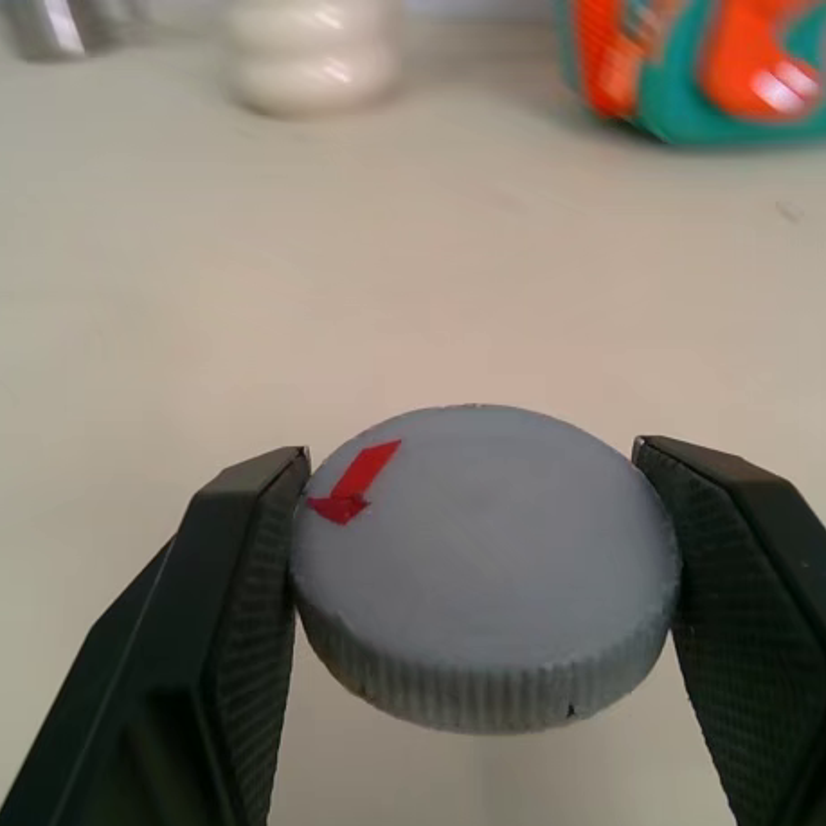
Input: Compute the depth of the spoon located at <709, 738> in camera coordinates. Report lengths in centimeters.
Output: No spoon visible
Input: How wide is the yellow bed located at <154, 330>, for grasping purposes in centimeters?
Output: Not in the image
